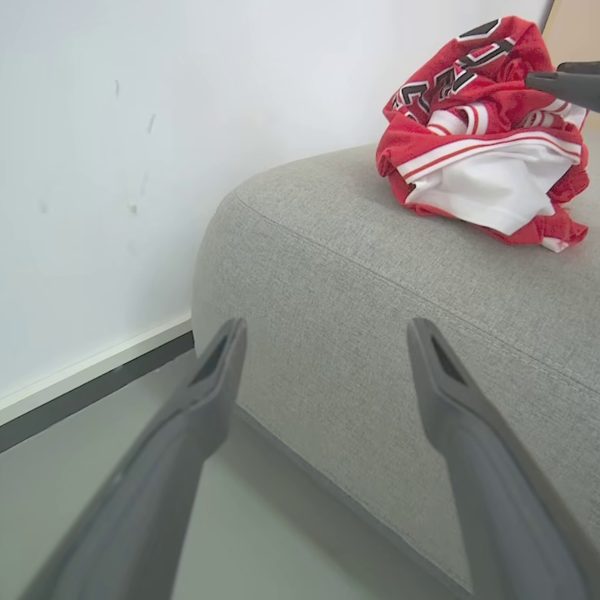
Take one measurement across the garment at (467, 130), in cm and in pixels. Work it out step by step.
Real size: about 16.3 cm
Opposite edges: (387, 128), (581, 135)
Size in the image = sqrt((581 - 387)^2 + (135 - 128)^2) = 194 px
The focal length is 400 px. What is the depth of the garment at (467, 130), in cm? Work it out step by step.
Distance = focal length * real size / size in the image = 400 * 16.3 / 194 = 33.6 cm
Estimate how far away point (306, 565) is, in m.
0.427
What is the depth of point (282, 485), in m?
0.491
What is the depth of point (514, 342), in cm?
27.2
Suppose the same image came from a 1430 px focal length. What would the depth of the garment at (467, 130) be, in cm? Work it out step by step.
Distance = focal length * real size / size in the image = 1430 * 16.3 / 194 = 120.1 cm
